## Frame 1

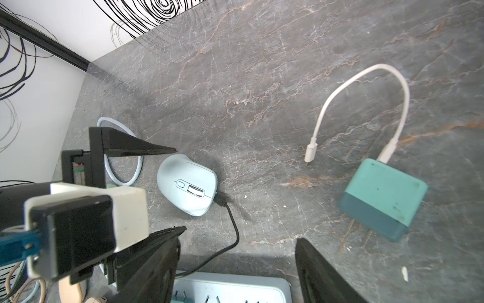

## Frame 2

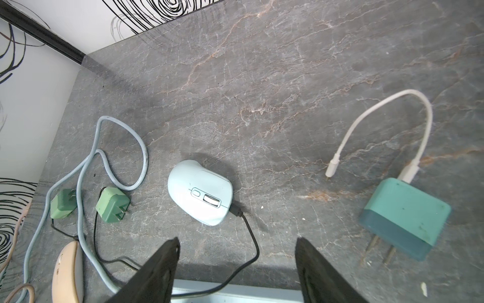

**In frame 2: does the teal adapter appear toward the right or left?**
right

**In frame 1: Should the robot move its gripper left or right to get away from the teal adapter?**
left

